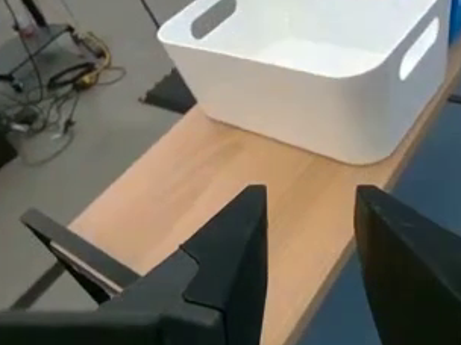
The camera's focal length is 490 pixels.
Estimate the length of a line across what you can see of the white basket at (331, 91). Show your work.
Physical span ≈ 20.7 cm
Edge pixels: (170, 54), (445, 68)
Span in pixels = √((445 - 170)² + (68 - 54)²) = 275 px
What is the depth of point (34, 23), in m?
3.139
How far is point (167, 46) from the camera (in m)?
0.372
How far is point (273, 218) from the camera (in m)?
0.320
